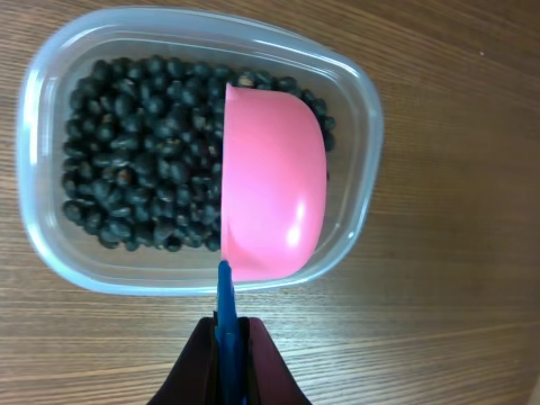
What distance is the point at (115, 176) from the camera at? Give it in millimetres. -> 157 mm
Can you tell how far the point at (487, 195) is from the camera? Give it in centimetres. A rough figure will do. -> 35 cm
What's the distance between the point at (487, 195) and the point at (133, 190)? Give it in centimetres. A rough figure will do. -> 32 cm
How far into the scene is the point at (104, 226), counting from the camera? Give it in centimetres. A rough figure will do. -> 16 cm
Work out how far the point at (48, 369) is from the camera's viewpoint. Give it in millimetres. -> 222 mm
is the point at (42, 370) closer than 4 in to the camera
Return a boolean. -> false
